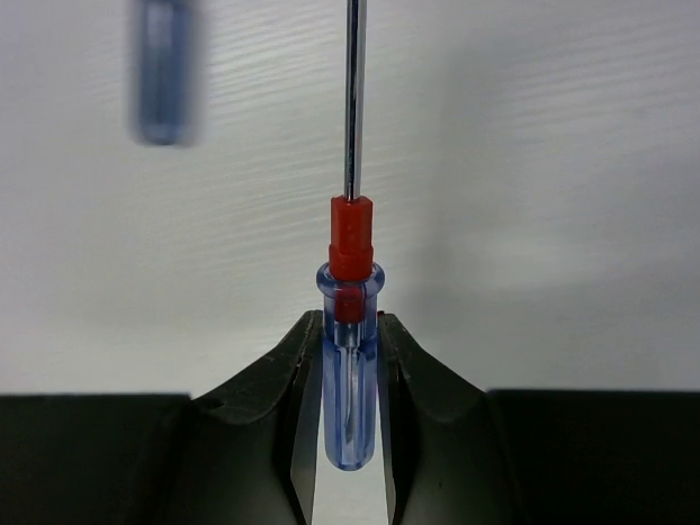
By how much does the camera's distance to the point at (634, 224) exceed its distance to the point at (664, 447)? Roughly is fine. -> about 5 inches
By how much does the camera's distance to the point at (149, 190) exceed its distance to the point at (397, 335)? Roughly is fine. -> about 4 inches
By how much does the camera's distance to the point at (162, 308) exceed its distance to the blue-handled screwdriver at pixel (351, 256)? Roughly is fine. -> about 5 inches
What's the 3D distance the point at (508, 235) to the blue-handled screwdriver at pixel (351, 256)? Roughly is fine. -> about 4 inches
